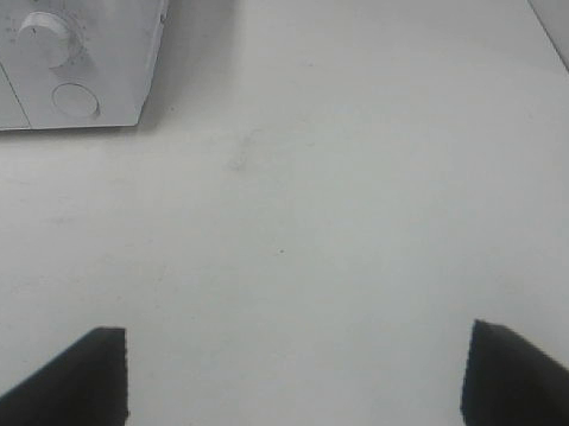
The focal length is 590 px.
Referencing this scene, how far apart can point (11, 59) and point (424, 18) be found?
0.415 m

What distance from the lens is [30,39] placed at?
1.435 ft

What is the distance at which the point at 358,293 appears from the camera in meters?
0.415

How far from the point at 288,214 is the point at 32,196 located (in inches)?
8.33

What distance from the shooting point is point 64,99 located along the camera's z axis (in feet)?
1.635

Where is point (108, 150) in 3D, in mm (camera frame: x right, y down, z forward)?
(-155, -56, 527)

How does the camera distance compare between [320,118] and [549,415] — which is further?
[320,118]

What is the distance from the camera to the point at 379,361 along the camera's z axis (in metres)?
0.381

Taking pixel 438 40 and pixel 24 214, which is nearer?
pixel 24 214

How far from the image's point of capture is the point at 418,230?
45.1 cm

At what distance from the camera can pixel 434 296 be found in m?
0.411

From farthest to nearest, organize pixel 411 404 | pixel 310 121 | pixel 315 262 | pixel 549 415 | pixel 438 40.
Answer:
pixel 438 40 → pixel 310 121 → pixel 315 262 → pixel 411 404 → pixel 549 415

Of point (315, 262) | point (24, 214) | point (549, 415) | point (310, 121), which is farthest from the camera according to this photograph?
point (310, 121)

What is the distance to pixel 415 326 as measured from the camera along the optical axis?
0.396 m

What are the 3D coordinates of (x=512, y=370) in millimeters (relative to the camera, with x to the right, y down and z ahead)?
(38, 26, 98)

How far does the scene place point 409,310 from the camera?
1.327ft

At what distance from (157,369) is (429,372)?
0.572ft

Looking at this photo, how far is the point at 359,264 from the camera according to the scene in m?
0.432

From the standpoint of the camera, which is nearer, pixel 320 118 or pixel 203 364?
pixel 203 364

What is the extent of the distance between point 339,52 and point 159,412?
398mm

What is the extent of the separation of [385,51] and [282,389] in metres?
0.379

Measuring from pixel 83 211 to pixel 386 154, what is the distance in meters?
0.255

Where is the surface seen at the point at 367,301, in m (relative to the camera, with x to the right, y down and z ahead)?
(0.058, 0.062, 0.411)
